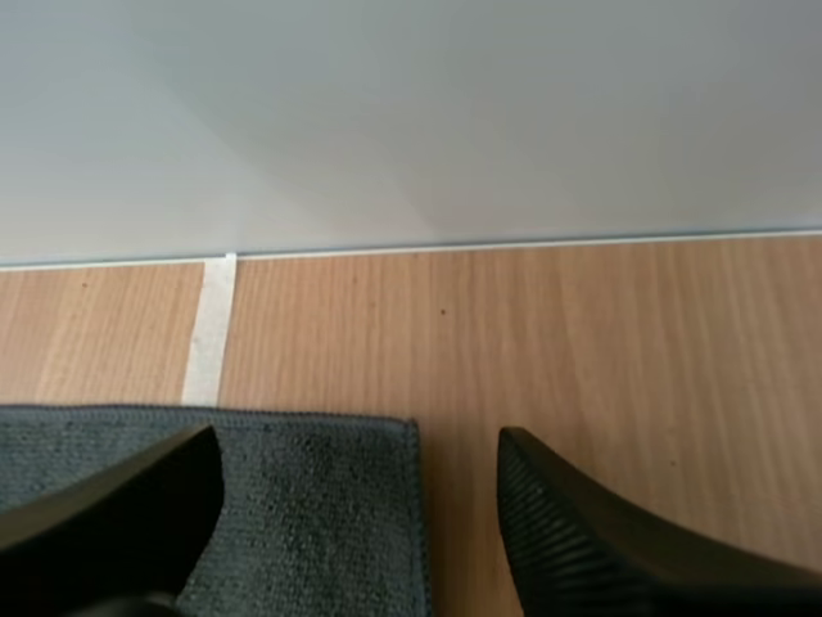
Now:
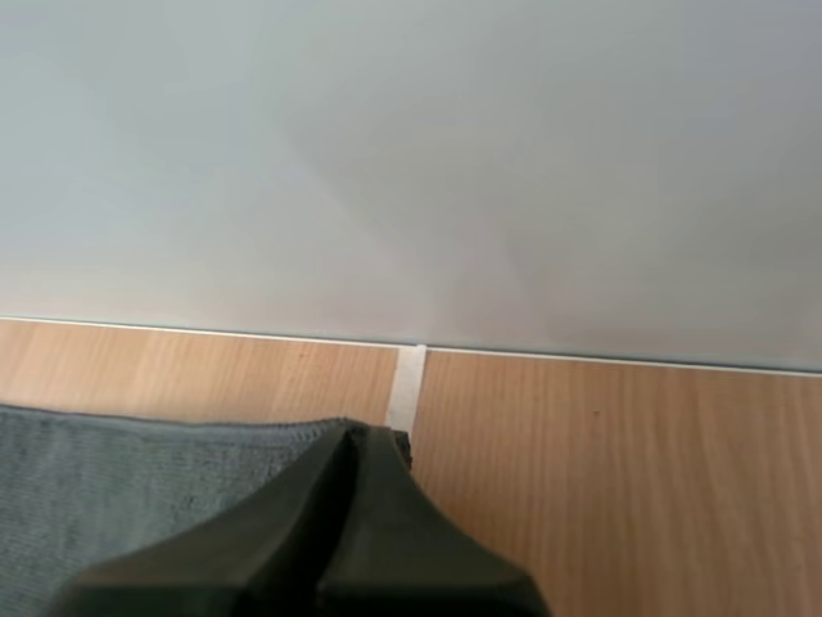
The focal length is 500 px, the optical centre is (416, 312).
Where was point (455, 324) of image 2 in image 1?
[259, 217]
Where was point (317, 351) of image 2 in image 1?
[105, 277]
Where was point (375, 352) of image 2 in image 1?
[176, 270]
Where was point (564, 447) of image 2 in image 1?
[406, 358]
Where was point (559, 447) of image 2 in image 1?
[399, 359]
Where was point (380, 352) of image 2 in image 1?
[182, 270]
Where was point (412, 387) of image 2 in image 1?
[222, 307]
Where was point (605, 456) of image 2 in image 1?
[454, 363]
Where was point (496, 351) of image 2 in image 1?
[323, 252]
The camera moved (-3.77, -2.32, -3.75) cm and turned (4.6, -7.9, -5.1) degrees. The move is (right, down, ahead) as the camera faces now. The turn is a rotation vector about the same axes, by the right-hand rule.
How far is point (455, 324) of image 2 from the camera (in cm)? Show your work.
In image 1: (259, 217)
Lens distortion: small
Corrected for the turn = (259, 217) rotated by (-4.6, 7.9, 5.1) degrees = (340, 250)
Shift in x = 340 - 455 = -115 px
Pixels from centre = 340 - 416 = -76 px
Depth = (focal length * move right - pixels from centre * move ahead) / shift = (500 * (-3.77) - (-76) * (-3.75)) / (-115) = (-1885 - 285) / (-115) = -2170 / (-115) = 18.9 cm
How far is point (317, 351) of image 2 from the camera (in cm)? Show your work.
In image 1: (105, 277)
Lens distortion: small
Corrected for the turn = (105, 277) rotated by (-4.6, 7.9, 5.1) degrees = (197, 296)
Shift in x = 197 - 317 = -120 px
Pixels from centre = 197 - 416 = -219 px
Depth = (focal length * move right - pixels from centre * move ahead) / shift = (500 * (-3.77) - (-219) * (-3.75)) / (-120) = (-1885 - 821.25) / (-120) = -2706.25 / (-120) = 22.6 cm
